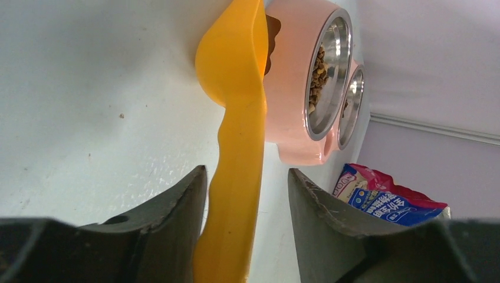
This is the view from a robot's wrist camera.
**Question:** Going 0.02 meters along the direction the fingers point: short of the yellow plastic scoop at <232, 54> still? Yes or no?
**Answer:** Yes

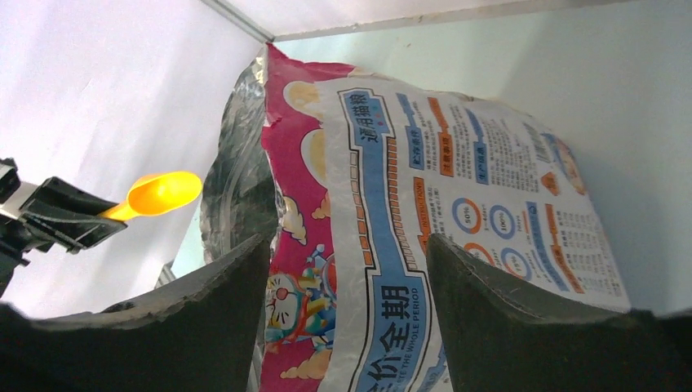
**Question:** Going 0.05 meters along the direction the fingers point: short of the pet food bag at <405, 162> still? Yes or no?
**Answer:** Yes

